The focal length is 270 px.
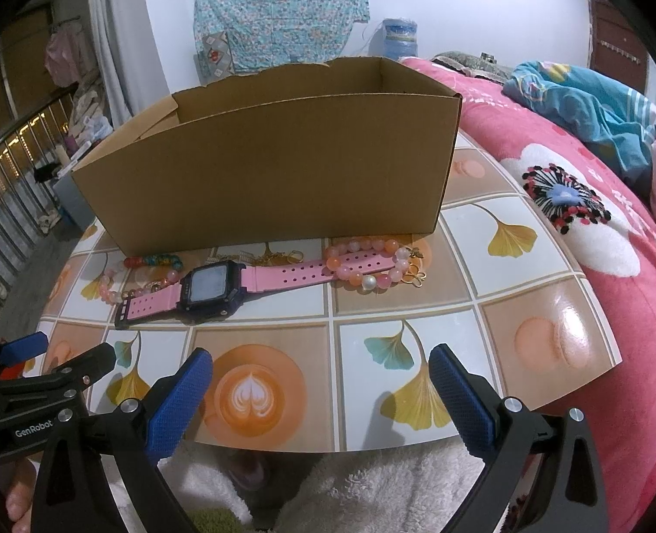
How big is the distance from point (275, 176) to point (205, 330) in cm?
11.3

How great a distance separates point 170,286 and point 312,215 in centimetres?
12.2

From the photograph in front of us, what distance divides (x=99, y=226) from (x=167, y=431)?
0.356 meters

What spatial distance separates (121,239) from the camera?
0.199 m

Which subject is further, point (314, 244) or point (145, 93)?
point (145, 93)

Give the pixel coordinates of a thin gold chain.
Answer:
(269, 258)

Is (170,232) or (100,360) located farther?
(170,232)

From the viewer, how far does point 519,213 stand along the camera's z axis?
190 millimetres

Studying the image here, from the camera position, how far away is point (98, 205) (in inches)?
6.50

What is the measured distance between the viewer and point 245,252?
0.686 ft

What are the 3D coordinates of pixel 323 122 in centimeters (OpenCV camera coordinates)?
(-0.2, -8.1, 13.4)

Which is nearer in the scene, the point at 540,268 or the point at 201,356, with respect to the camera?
the point at 201,356

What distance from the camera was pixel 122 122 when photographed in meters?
1.208

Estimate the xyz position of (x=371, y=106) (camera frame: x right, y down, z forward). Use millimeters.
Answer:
(24, -87, 126)

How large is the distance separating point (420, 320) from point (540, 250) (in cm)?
12.1

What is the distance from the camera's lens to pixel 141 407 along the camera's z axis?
0.190 ft

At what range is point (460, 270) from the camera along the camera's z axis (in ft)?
0.582

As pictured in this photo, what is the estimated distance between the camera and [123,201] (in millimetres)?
166

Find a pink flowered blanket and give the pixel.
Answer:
(582, 220)

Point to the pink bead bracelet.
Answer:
[369,263]
